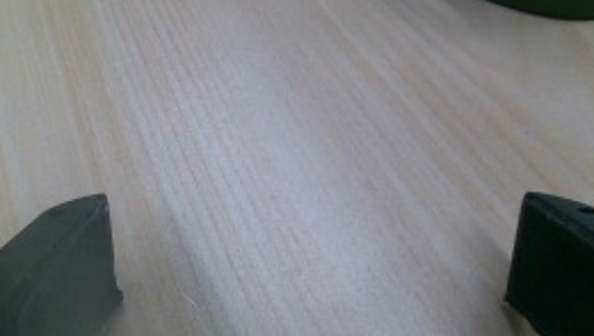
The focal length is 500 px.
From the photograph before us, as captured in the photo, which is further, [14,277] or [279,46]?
[279,46]

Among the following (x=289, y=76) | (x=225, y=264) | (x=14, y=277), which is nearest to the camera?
(x=14, y=277)

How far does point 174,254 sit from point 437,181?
2.45 inches

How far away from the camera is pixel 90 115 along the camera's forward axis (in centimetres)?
12.4

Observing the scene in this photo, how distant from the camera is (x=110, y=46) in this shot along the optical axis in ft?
0.449

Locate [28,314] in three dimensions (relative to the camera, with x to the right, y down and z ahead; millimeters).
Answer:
(-33, 18, 58)

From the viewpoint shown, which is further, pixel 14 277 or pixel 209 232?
pixel 209 232

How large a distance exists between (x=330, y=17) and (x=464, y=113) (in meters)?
0.047

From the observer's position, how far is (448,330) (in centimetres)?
10.0

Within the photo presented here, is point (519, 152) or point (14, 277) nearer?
point (14, 277)

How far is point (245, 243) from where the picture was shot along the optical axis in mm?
108

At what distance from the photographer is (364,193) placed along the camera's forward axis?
0.115 meters

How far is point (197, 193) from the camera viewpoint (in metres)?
0.114

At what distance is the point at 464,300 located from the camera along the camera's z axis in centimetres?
10.3

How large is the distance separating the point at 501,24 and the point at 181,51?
3.54 inches

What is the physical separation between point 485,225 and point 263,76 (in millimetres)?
66

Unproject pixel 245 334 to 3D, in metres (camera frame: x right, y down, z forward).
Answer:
(-0.010, 0.033, 0.098)

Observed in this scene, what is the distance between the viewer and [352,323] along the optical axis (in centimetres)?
10.0

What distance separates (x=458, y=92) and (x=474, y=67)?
1.0 cm

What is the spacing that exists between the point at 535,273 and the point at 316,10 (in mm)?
95

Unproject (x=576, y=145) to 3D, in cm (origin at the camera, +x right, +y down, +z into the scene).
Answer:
(6.7, -0.5, 12.4)

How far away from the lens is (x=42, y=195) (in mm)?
112

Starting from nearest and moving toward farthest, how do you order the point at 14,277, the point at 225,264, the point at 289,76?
the point at 14,277, the point at 225,264, the point at 289,76
